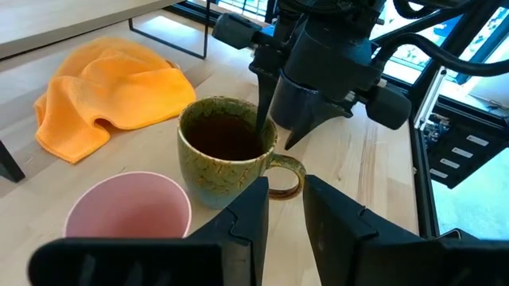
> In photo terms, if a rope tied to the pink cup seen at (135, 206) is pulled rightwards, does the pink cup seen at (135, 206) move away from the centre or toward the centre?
toward the centre
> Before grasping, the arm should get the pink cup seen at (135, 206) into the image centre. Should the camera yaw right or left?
left
